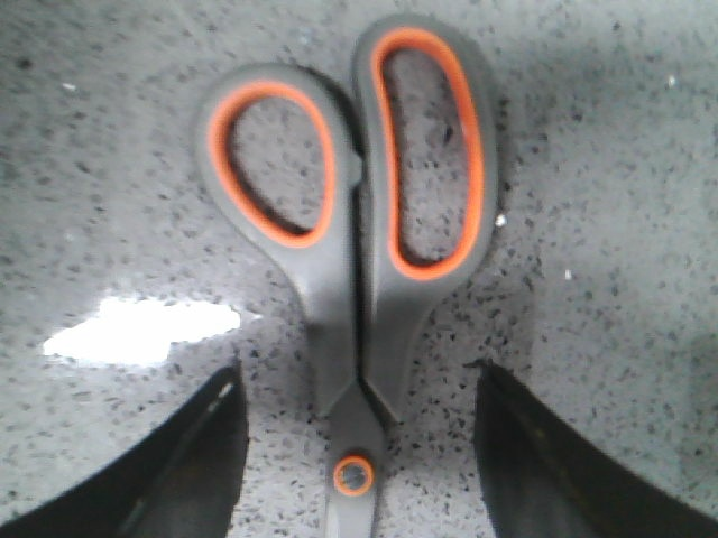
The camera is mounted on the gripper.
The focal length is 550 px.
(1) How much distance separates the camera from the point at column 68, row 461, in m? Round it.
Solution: 0.15 metres
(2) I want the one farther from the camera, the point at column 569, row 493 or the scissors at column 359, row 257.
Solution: the scissors at column 359, row 257
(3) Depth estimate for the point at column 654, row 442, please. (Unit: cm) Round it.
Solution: 16 centimetres
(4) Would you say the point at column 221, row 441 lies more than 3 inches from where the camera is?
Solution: yes
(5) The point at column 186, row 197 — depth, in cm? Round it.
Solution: 15 centimetres
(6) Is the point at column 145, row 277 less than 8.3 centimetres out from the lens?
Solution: no
